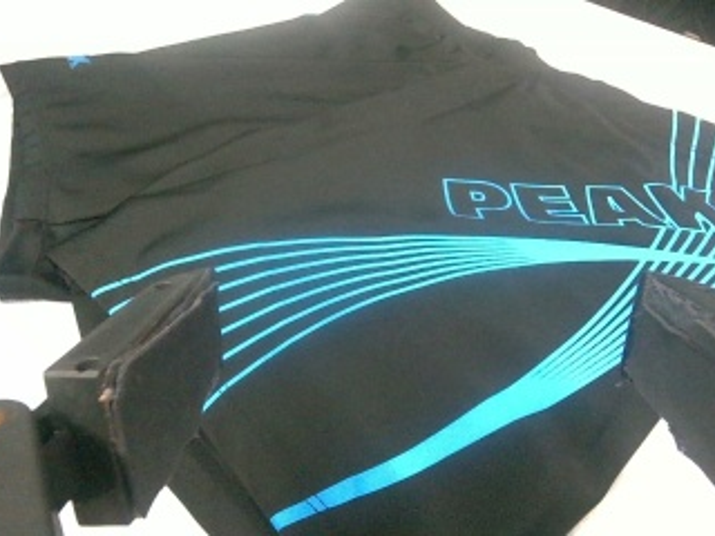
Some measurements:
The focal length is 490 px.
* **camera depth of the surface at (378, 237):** 8.5 inches
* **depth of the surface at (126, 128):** 11.3 inches
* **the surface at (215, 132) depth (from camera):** 11.1 inches
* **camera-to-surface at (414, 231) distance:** 8.6 inches
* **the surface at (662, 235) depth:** 8.4 inches
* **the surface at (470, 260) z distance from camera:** 8.1 inches
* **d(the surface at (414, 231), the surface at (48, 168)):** 7.7 inches
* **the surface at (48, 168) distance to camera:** 10.2 inches
